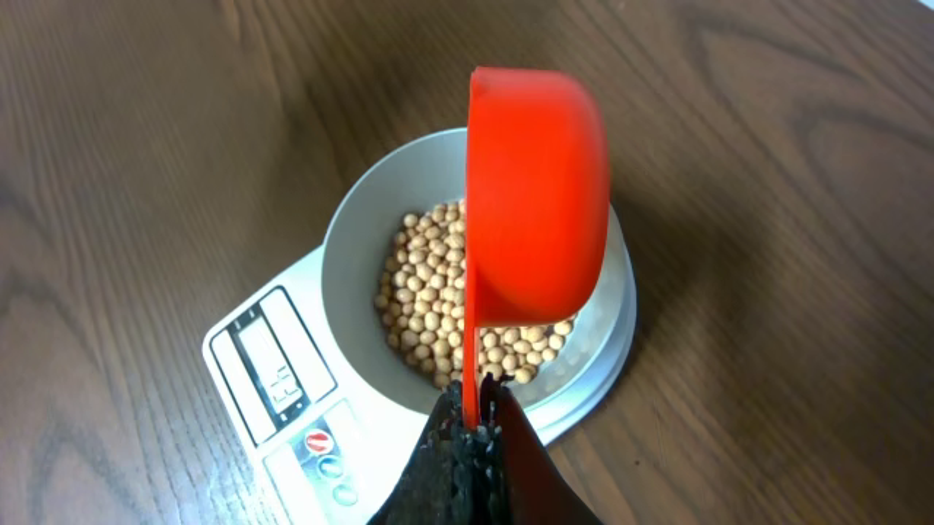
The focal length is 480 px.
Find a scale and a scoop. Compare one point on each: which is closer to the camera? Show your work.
Scale: at (329, 435), depth ≈ 23.4 cm
Scoop: at (536, 137), depth ≈ 9.5 cm
Comparison: 9.5 < 23.4
Closer to the camera: scoop
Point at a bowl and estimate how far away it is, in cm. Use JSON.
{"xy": [413, 181], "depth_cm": 21.4}
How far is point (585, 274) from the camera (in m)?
0.098
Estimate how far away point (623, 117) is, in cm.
28.7
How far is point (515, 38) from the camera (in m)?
0.317
